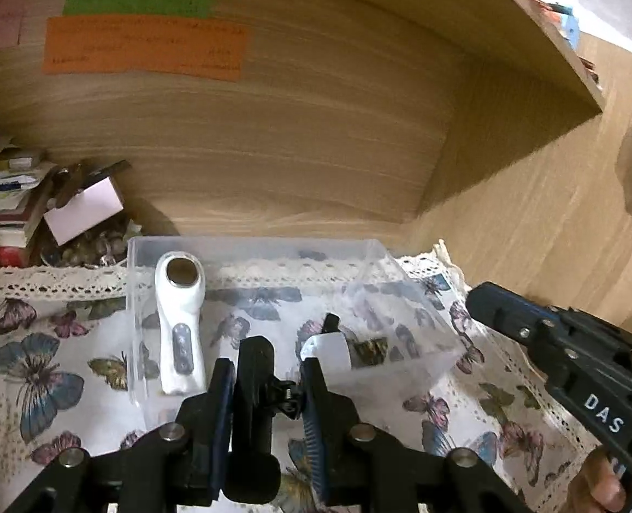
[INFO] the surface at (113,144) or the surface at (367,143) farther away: the surface at (367,143)
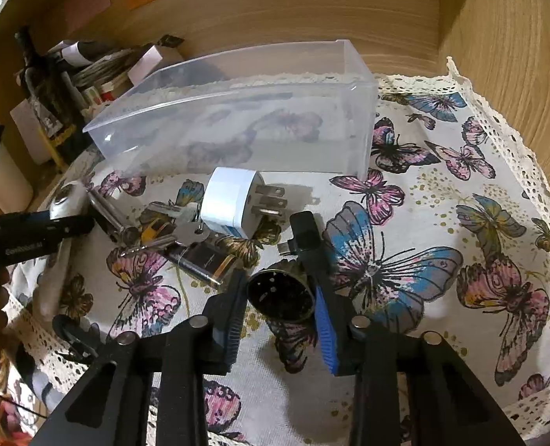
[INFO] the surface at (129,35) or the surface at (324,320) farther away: the surface at (129,35)
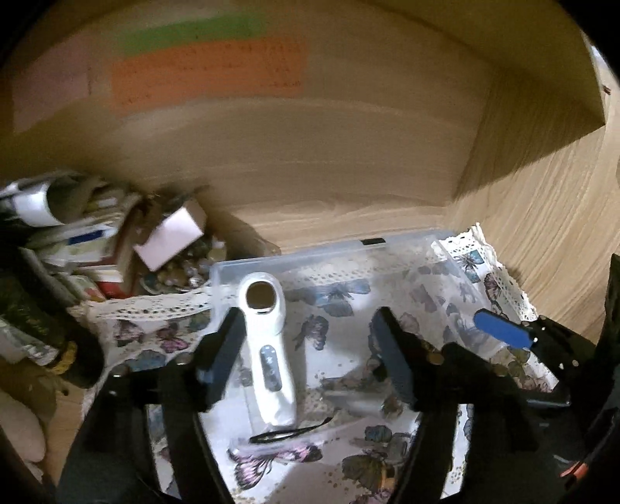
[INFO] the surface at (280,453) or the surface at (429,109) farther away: the surface at (429,109)
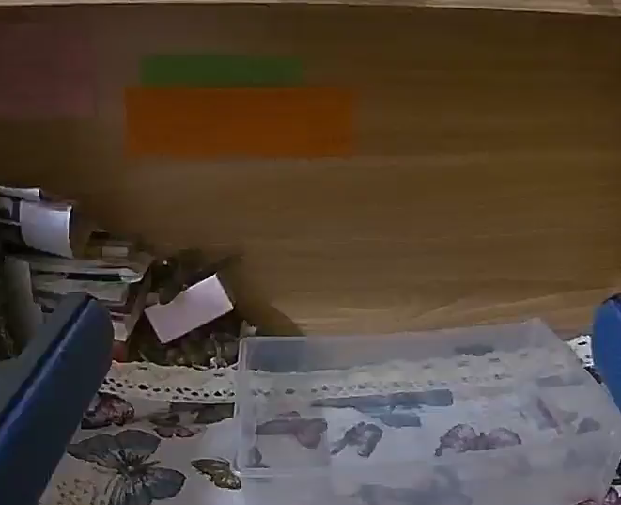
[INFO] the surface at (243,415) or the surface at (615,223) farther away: the surface at (615,223)
